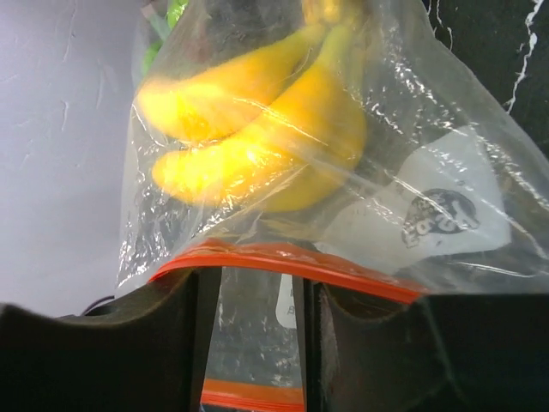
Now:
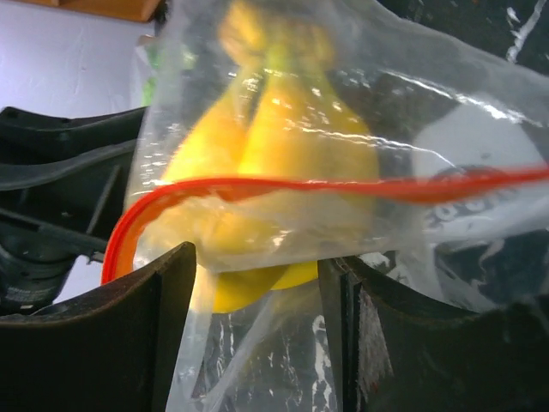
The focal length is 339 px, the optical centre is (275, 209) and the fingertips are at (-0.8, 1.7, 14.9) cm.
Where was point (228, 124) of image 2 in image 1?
[274, 71]
